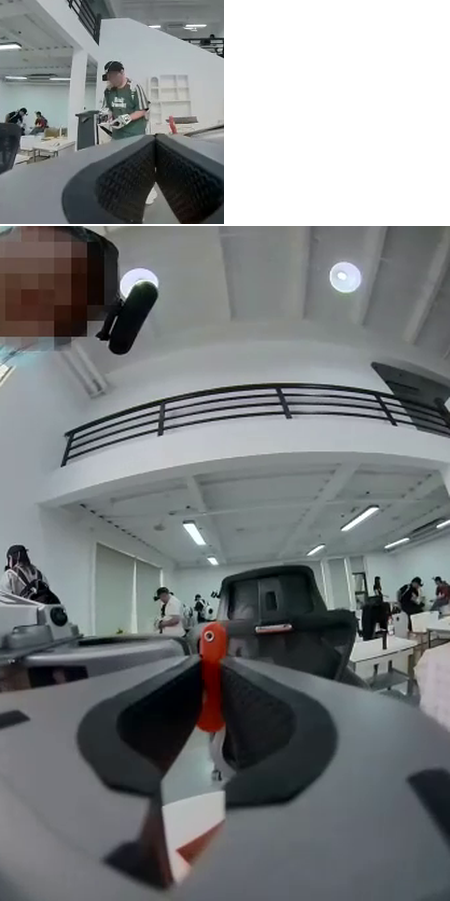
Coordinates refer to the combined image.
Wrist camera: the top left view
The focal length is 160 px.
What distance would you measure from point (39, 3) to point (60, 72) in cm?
346.7

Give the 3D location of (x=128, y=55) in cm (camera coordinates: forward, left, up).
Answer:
(375.2, -37.1, 134.6)

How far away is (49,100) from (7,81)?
1914 millimetres

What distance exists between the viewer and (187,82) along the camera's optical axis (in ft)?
11.541

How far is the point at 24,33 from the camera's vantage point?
3.073 meters

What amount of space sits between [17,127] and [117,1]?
5.817 meters

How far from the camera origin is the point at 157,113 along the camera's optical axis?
3604mm

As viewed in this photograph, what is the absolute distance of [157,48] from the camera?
12.008ft

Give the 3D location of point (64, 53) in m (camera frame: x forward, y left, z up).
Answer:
(3.780, 1.194, 1.340)

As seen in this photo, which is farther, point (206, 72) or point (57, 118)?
point (57, 118)

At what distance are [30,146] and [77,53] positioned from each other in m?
1.937

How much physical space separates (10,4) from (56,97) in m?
3.463

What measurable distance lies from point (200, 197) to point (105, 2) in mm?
5714

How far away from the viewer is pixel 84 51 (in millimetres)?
3275

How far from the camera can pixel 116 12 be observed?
5.087 m

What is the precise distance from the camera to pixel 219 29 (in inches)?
197.07

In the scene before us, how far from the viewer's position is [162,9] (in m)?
5.007

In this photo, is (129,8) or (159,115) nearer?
(159,115)

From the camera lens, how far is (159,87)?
11.827 ft

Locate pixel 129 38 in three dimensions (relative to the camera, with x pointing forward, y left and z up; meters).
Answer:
(3.786, -0.396, 1.833)

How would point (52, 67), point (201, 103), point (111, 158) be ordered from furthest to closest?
point (52, 67), point (201, 103), point (111, 158)

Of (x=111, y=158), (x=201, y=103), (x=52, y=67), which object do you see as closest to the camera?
(x=111, y=158)

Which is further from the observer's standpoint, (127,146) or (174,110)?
(174,110)
